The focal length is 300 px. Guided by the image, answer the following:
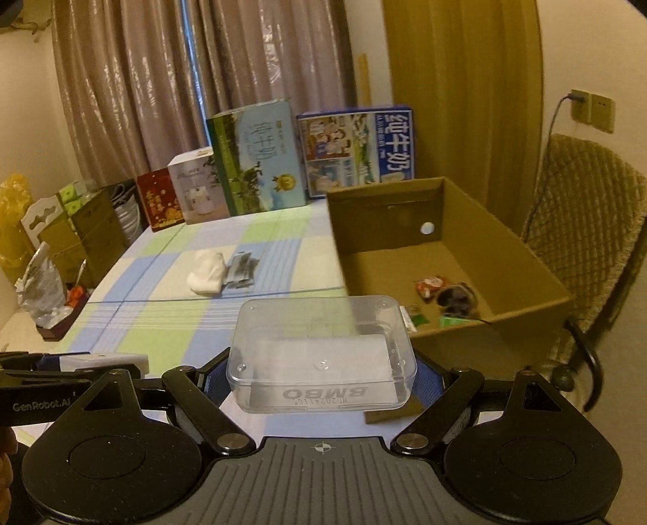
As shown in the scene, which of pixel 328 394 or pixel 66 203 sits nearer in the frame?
pixel 328 394

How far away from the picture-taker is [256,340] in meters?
0.118

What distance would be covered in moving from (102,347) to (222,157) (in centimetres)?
50.1

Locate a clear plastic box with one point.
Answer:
[321,349]

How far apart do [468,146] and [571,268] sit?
44.9cm

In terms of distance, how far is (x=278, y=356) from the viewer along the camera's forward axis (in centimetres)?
11.3

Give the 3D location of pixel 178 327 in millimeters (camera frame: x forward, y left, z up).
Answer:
(455, 237, -103)

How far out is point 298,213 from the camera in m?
0.740

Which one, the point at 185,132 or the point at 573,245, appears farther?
the point at 185,132

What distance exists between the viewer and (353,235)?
53.9 cm

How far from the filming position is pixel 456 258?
502mm

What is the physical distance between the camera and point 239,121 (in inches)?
25.07

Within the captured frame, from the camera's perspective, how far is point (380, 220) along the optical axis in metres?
0.523

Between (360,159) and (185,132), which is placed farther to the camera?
(185,132)

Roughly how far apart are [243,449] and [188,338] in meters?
0.431

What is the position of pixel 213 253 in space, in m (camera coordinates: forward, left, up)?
(0.534, 0.200, 0.019)

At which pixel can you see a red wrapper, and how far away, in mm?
(431, 285), 430 mm

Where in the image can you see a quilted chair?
[584,225]

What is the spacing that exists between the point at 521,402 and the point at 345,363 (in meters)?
0.066

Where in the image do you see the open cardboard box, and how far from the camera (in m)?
(466,345), 0.229 m

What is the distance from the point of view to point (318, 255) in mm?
574
